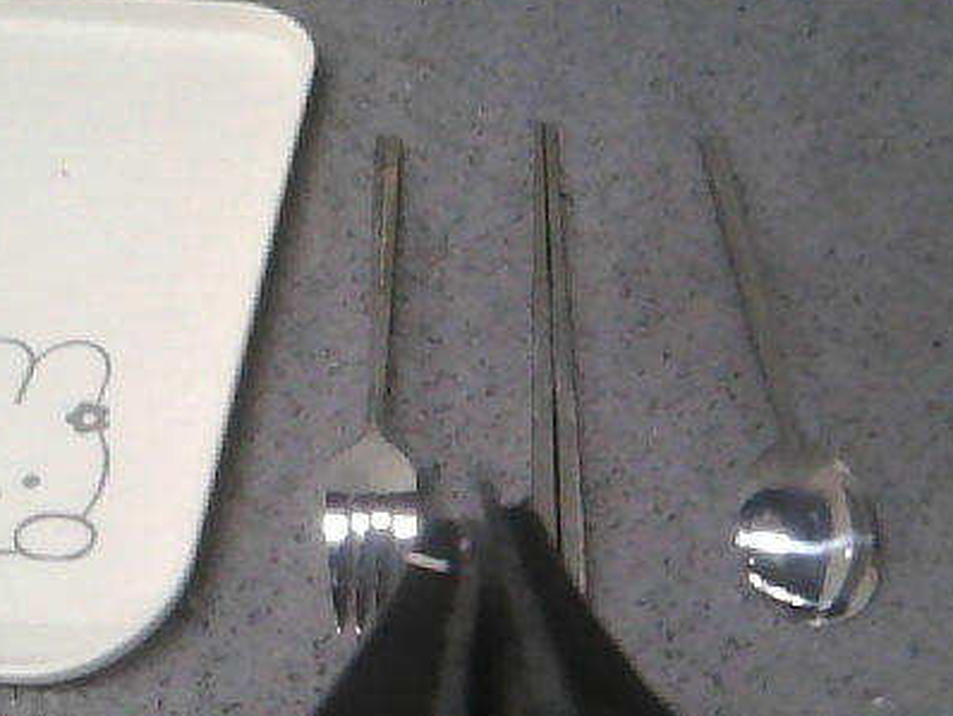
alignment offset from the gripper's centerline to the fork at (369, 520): Left by 3 centimeters, down by 10 centimeters
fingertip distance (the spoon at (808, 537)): 22 centimeters
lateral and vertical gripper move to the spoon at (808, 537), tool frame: Right by 9 centimeters, down by 10 centimeters
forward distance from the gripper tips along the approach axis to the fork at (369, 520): 17 centimeters
